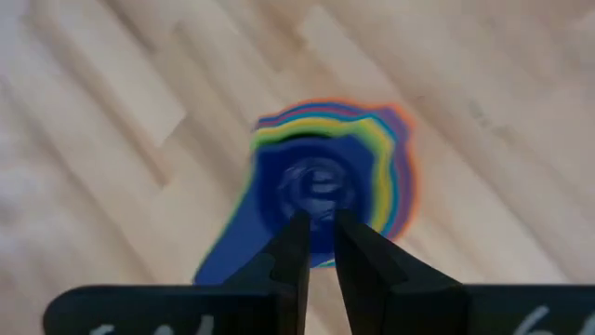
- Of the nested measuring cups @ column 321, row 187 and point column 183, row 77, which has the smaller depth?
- The nested measuring cups @ column 321, row 187.
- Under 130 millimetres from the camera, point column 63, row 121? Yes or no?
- No.
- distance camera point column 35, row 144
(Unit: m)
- Roughly 0.289 metres.
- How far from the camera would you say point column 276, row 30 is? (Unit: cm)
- Roughly 19.3 centimetres.
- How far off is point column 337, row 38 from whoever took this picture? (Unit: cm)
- Roughly 18.2 centimetres.
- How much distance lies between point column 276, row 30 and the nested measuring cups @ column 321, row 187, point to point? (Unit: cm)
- Roughly 11.7 centimetres.
